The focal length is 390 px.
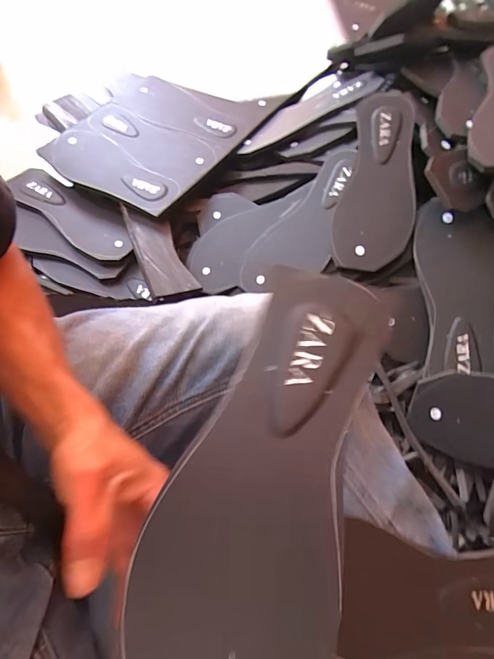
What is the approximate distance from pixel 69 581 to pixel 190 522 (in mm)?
68

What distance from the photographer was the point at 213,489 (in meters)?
0.246

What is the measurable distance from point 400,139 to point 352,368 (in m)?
0.414

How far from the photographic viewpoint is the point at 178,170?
0.597m

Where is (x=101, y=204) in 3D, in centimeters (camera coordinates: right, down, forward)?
(-23.4, -20.2, 63.2)

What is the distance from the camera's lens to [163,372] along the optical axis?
0.353 m

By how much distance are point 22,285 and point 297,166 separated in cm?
41.8

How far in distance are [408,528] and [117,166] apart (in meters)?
0.630

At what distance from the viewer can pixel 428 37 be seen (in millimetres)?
556

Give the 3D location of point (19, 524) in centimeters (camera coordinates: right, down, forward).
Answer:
(-20.2, 17.3, 35.7)

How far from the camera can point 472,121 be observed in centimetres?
48.6

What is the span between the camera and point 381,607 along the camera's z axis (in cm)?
32.7

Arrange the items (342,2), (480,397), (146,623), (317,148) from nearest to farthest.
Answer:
1. (146,623)
2. (480,397)
3. (317,148)
4. (342,2)

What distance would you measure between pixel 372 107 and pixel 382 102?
0.017m

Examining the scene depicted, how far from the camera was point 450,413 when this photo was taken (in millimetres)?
446

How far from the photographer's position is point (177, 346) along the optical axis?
352 mm

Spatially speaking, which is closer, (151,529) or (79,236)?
(151,529)

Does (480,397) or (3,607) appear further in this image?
(480,397)

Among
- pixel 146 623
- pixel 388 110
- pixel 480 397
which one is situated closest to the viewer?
pixel 146 623

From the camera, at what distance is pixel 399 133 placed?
0.504 m

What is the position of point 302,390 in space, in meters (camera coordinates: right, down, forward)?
(0.031, 0.034, 0.220)

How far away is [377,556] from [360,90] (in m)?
0.604

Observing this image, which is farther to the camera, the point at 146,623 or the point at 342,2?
the point at 342,2
